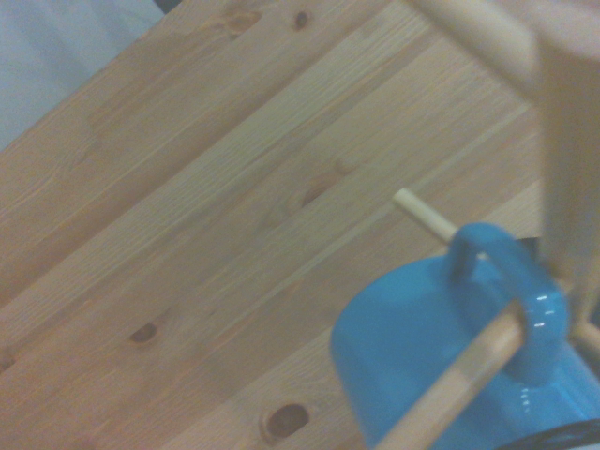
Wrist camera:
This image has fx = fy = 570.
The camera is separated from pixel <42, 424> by 47.0 centimeters.
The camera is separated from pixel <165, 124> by 53.2 centimeters.
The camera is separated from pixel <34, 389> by 48.4 centimeters.
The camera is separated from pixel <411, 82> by 45.5 centimeters.
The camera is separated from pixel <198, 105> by 52.6 centimeters.
